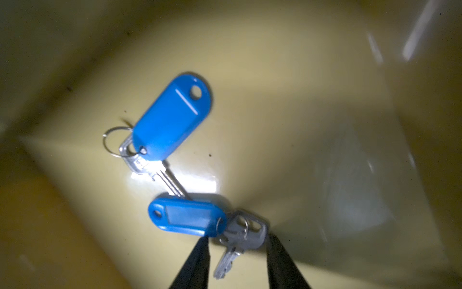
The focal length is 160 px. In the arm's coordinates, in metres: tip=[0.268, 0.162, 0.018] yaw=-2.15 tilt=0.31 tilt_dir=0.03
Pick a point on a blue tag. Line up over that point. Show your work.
Blue tag: at (177, 112)
Spot straight below the gripper: (235, 235)
Offset right in the image ≈ -0.029 m
Offset up in the image ≈ 0.068 m
Image right, in the arm's axes = (cos(yaw), sin(yaw)) = (cos(-2.15), sin(-2.15)) = (-0.547, -0.837)
Image up, in the arm's axes = (-sin(yaw), cos(yaw)) = (0.837, -0.547)
Move = offset right * image right + offset up * image up = -0.029 * (-0.547, -0.837) + 0.068 * (0.837, -0.547) = (0.073, -0.013) m
Target = tip + move = (0.268, 0.162) + (0.073, -0.013) = (0.341, 0.149) m
Length of the move = sqrt(0.073^2 + (-0.013)^2) = 0.074 m
Already lined up (within 0.02 m)? 0.074 >= 0.02, so no
